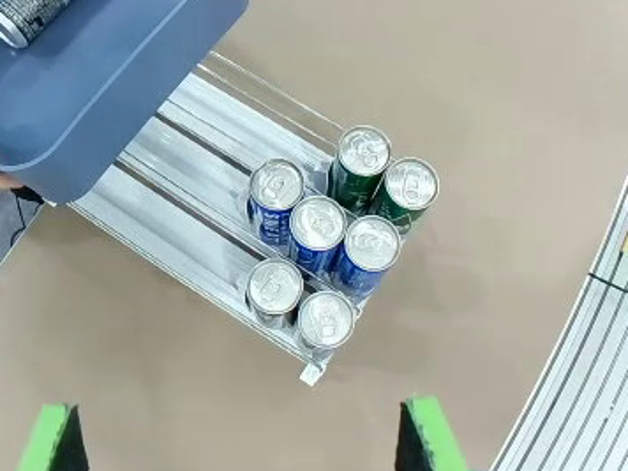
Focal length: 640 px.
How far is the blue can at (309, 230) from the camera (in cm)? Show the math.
Real span ~ 4.7 cm
Edge pixels: (290, 223), (339, 243)
Apparent span = sqrt((339 - 290)**2 + (243 - 223)**2) = 53 px
Depth = focal length * real span / apparent span = 640 * 4.7 / 53 = 56.8 cm
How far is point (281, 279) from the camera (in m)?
0.571
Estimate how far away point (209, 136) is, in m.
0.743
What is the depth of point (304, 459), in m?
0.644
